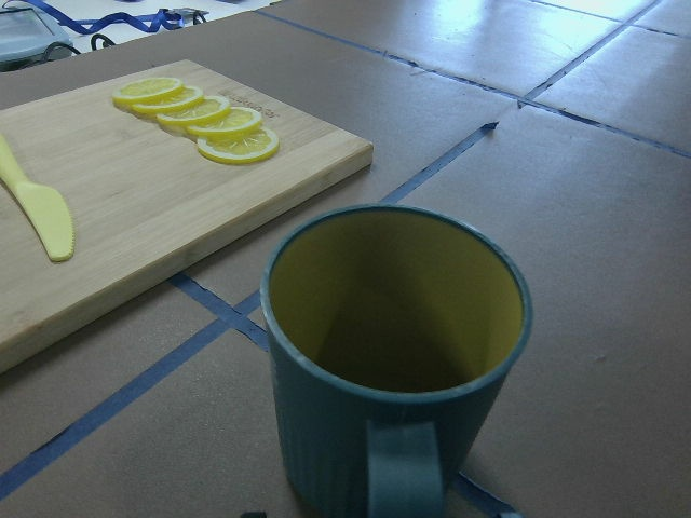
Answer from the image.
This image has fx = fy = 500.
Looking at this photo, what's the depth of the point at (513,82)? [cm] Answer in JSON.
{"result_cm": 54.6}
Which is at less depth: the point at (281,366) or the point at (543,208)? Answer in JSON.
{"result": "point at (281,366)"}
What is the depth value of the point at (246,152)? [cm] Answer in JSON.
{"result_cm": 35.8}
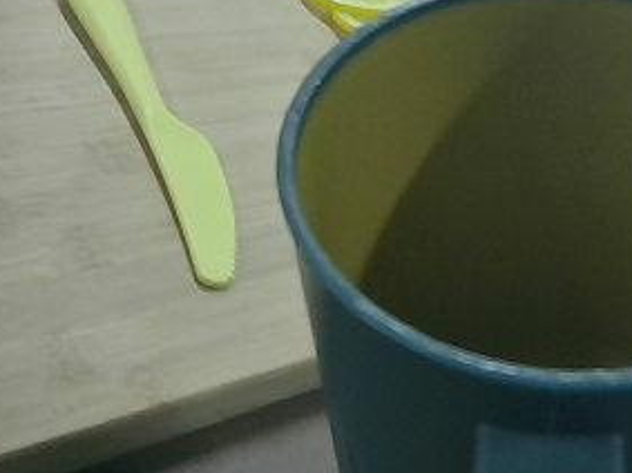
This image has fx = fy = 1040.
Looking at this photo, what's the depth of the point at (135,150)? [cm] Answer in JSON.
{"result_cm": 36.7}
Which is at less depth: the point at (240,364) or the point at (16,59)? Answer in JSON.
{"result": "point at (240,364)"}
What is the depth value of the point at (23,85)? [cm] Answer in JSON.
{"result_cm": 37.9}
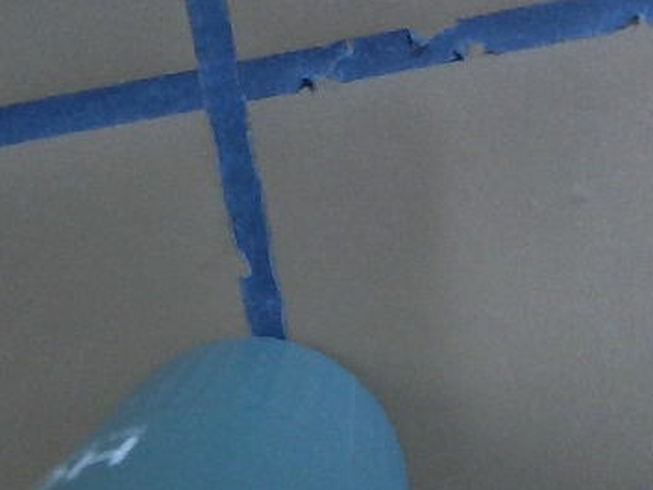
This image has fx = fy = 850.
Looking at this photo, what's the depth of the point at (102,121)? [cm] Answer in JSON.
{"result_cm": 21.1}
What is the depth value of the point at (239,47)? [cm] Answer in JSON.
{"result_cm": 20.4}
